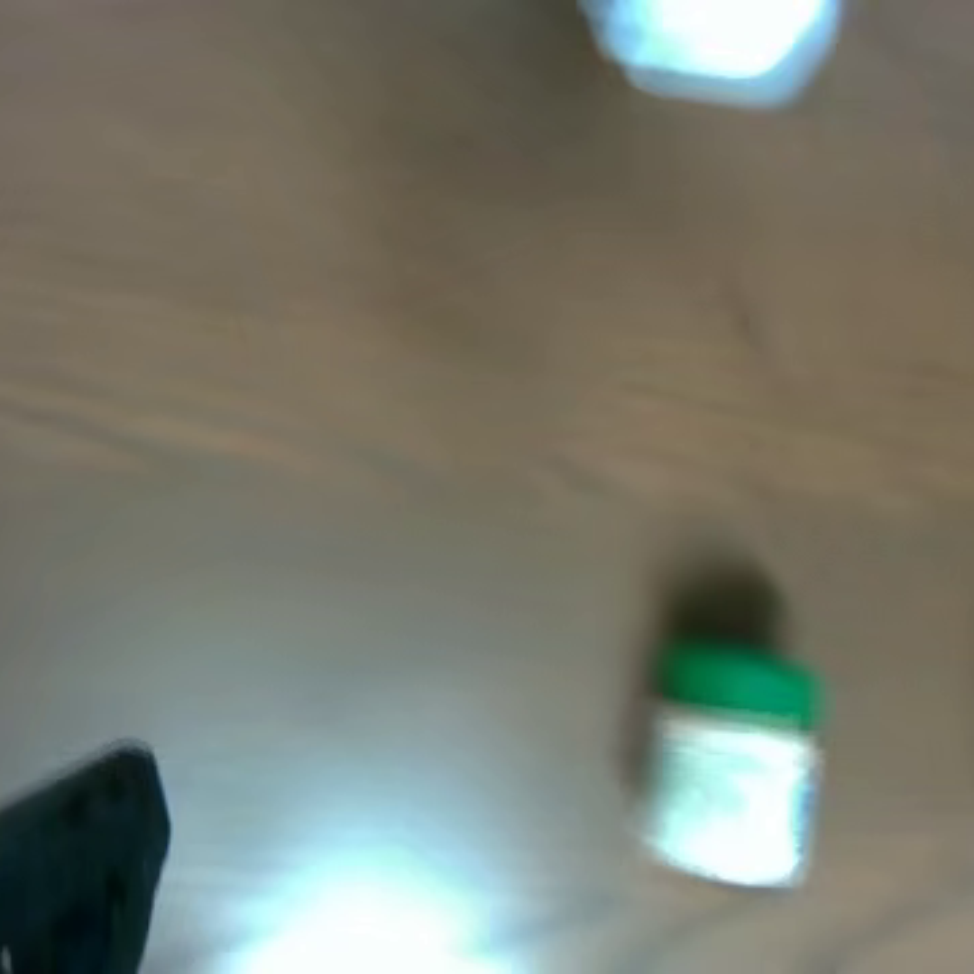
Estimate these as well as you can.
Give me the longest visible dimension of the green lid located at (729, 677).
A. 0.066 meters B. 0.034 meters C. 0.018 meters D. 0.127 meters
A. 0.066 meters
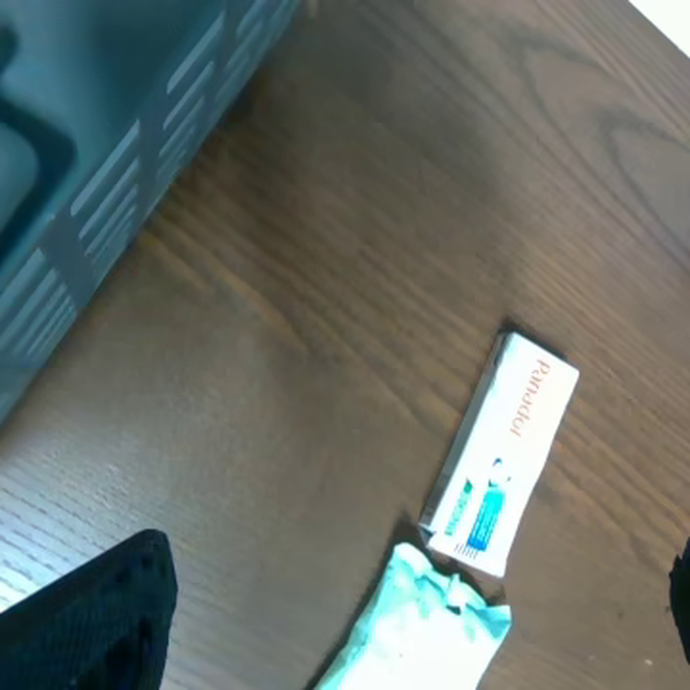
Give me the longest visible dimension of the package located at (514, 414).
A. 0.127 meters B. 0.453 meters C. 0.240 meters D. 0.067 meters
A. 0.127 meters
